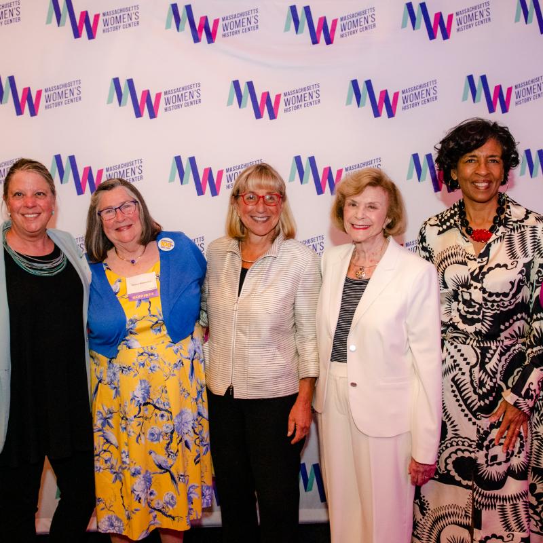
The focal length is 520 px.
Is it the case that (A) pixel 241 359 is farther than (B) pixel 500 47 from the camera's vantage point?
No

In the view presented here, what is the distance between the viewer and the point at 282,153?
3072 mm

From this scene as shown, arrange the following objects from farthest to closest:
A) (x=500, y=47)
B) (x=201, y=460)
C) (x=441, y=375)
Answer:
(x=500, y=47) > (x=201, y=460) > (x=441, y=375)

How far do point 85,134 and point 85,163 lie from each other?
0.17m

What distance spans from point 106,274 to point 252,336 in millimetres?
710

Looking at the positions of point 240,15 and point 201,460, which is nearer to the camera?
point 201,460

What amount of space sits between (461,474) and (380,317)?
0.81 metres

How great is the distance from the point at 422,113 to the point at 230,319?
1744 mm

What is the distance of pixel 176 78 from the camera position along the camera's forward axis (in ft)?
9.96

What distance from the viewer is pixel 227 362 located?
2.19 m

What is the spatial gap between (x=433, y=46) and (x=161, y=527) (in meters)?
2.89

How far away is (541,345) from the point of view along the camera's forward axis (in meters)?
2.06

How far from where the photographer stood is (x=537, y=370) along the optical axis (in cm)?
205

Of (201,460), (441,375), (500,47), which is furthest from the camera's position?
(500,47)

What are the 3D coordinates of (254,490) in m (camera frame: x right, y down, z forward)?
(-0.08, 0.98, 2.33)

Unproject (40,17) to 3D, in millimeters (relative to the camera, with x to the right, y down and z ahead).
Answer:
(-1342, -1473, 3035)

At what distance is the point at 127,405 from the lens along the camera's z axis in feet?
7.27

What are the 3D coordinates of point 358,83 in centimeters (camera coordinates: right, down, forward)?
(50, -108, 302)

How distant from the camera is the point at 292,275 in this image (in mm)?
2184

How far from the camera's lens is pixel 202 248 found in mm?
3145

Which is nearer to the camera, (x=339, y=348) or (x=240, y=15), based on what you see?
(x=339, y=348)

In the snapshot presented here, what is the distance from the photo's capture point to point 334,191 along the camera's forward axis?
309 centimetres

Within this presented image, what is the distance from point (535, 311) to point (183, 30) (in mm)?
2384
